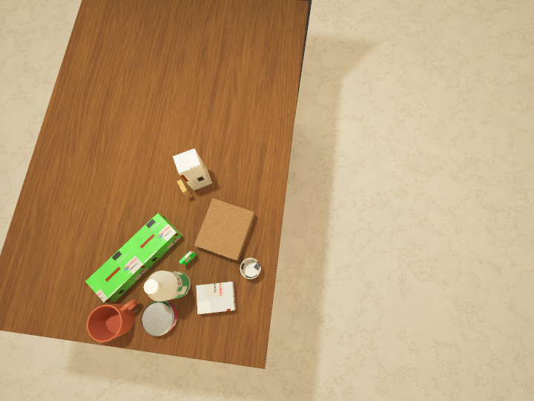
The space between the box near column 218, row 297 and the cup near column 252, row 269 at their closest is 3.1 centimeters.
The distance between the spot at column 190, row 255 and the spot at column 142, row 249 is 12.3 centimeters.
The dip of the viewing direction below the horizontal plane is 76°.
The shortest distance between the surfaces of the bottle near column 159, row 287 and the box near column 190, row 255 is 2.2 centimeters.
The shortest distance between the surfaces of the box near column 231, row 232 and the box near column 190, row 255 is 1.5 centimeters.
